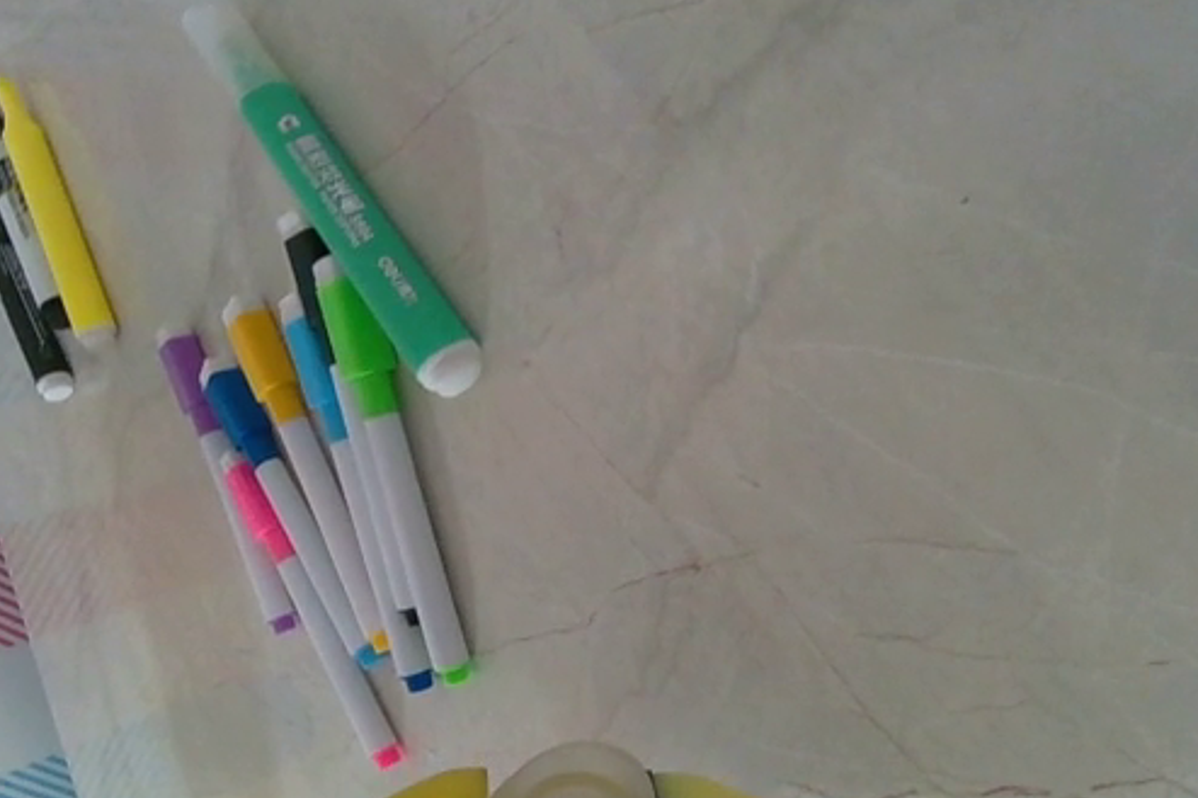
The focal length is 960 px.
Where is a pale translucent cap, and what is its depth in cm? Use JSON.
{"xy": [219, 32], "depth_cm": 26.9}
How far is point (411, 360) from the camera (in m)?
0.21
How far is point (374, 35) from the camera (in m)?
0.22
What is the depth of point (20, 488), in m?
0.57
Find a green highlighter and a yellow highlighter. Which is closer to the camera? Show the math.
Green highlighter: pixel (391, 277), depth ≈ 21.8 cm
Yellow highlighter: pixel (73, 270), depth ≈ 38.0 cm
Comparison: 21.8 < 38.0
Answer: green highlighter
